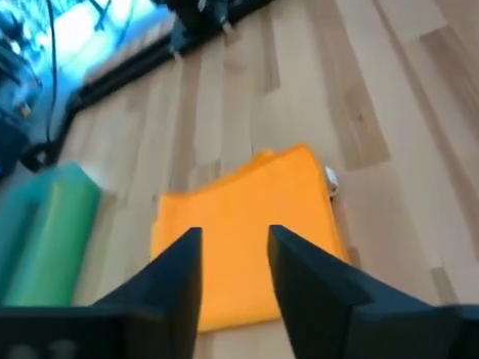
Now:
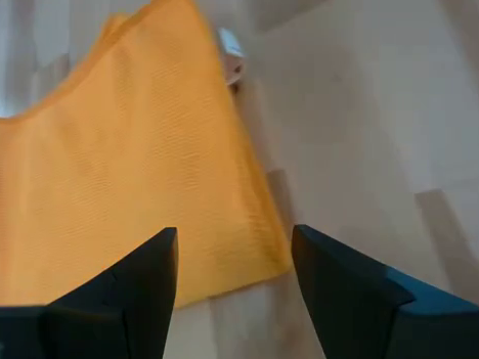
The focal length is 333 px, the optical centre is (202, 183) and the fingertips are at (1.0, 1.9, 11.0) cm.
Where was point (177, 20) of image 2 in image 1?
[301, 160]
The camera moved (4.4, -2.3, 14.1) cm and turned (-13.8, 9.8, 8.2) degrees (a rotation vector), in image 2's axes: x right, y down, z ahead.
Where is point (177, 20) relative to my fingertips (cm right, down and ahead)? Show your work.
In image 1: (301, 160)
Lens distortion: small
With the camera's turn undone = (301, 160) rotated by (13.8, -9.8, -8.2) degrees = (235, 68)
Disparity in x = 235 − 177 = 58 px
Pixels from centre = 235 − 202 = 33 px
Depth = (focal length × move right − pixels from centre × move ahead) / disparity = (333 × 4.4 − 33 × 14.1) / 58 = (1465.2 − 465.3) / 58 = 999.9 / 58 = 17.2 cm
Right of the camera = (x − centre x) × depth / focal length = (177 − 202) × 17.2 / 333 = -1.3 cm
Down from the camera = (y − centre y) × depth / focal length = (20 − 183) × 17.2 / 333 = -8.4 cm
Offset = (right, down, depth) − fingertips = (-1.3, -8.4, 17.2) − (1.0, 1.9, 11.0) = (-2.3, -10.3, 6.2) cm
Between the fingers? no
